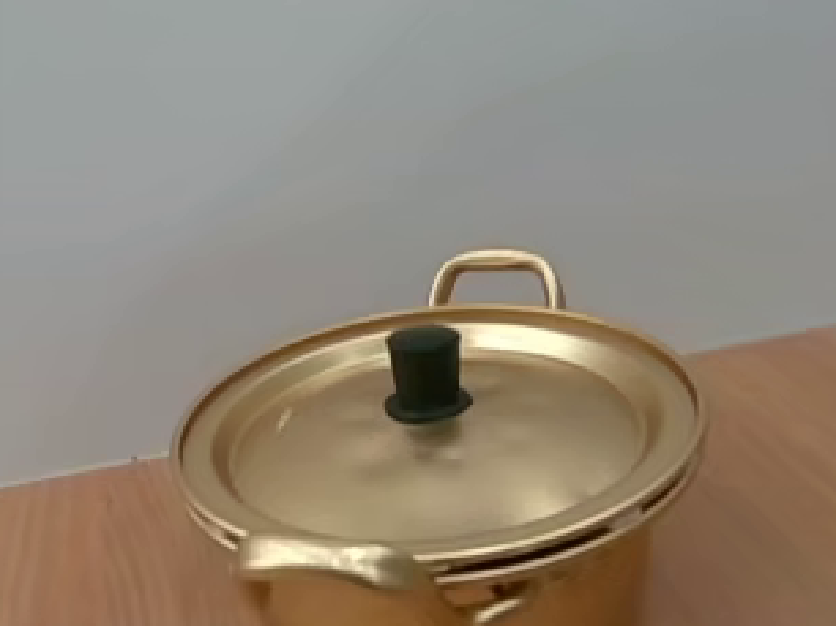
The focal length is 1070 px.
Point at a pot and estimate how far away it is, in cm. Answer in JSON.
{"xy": [435, 485], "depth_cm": 30.6}
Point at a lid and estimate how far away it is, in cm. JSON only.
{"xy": [454, 433], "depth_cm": 32.7}
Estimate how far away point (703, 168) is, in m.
0.481
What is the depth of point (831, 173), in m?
0.492
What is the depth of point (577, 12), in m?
0.440
